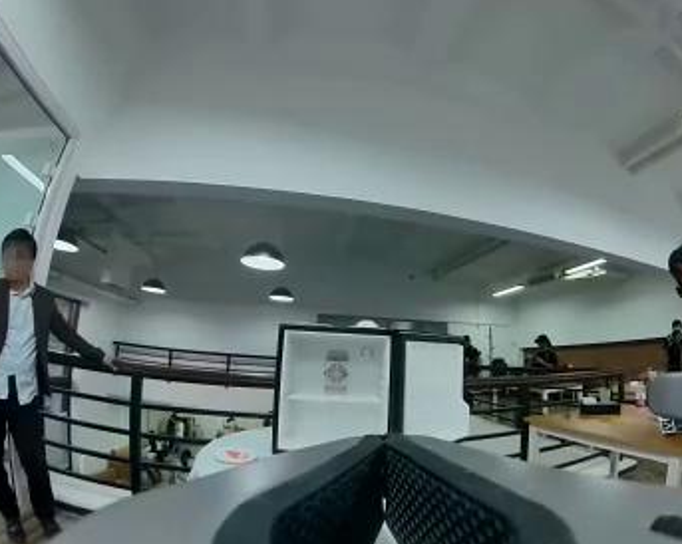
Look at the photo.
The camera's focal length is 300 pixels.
the point at (291, 108) distance from lens = 2.05 m
the point at (362, 12) camera range = 2.05 m
the point at (605, 84) observed depth = 2.02 m
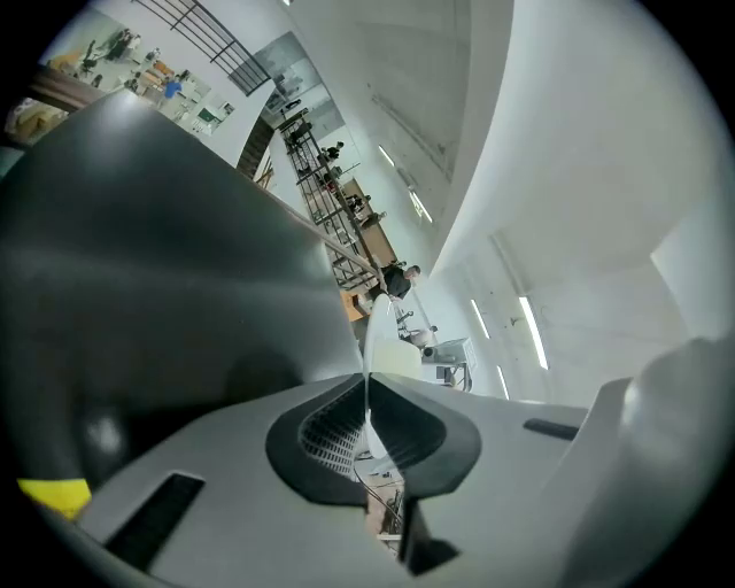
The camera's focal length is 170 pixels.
the point at (471, 177) distance from lens = 0.96 m
the point at (523, 279) camera range = 2.62 m
the point at (495, 168) observed depth = 0.91 m
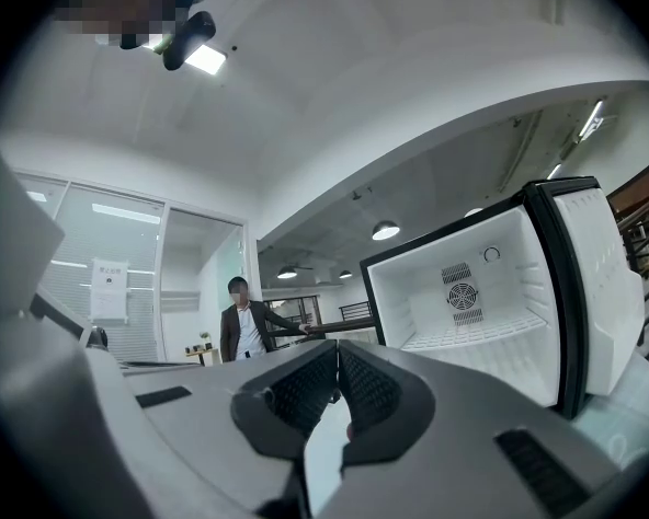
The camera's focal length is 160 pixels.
the point at (365, 171) distance from lens = 1.24 m
the point at (253, 159) camera range = 2.29 m
the point at (456, 299) observed depth = 0.40 m
